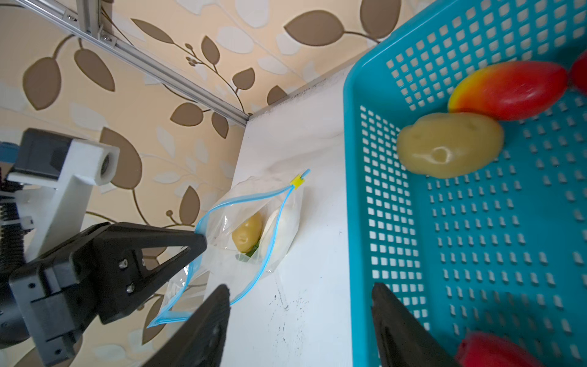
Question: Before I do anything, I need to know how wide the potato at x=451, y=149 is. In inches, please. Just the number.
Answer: 2.5

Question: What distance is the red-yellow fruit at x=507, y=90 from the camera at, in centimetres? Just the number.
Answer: 18.6

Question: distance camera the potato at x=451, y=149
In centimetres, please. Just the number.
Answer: 20.1

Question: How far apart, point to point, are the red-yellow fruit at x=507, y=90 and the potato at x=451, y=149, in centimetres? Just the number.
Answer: 6.5

